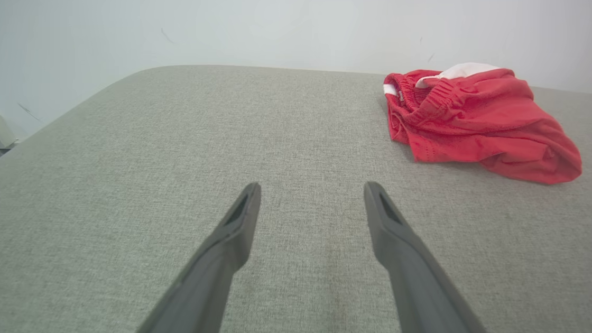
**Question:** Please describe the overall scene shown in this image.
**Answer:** A red fabric item with gathered, elastic-looking edging and some white material lies bunched at the upper right of a plain greyish surface. Two dark gripper fingers extend into view from the bottom edge, with open space between them. A pale, plain background is visible behind the surface.

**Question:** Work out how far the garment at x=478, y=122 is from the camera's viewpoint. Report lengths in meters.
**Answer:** About 0.20 metres from the camera.

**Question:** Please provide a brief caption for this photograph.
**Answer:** Crumpled red garment on a grey surface

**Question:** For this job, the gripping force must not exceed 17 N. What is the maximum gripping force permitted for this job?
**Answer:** The maximum permitted gripping force is 17 N.

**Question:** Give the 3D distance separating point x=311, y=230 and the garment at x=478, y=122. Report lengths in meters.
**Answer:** 0.16 metres

